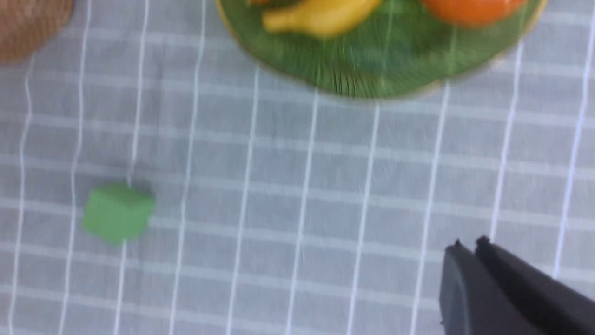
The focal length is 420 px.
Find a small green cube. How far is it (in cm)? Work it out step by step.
Location: (118, 210)
Endpoints: (88, 198), (145, 226)
Apparent size = √((145 - 88)² + (226 - 198)²) = 64 px
Physical size ≈ 5.0 cm
Depth = focal length × physical size / apparent size = 420 × 5.0 / 64 = 32.8 cm
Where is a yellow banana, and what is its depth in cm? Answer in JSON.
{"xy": [317, 17], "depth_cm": 28.2}
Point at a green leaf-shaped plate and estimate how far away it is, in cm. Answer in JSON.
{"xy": [403, 51], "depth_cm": 29.3}
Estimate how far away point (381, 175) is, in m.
0.327
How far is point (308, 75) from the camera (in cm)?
28.9
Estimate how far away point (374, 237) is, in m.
0.330
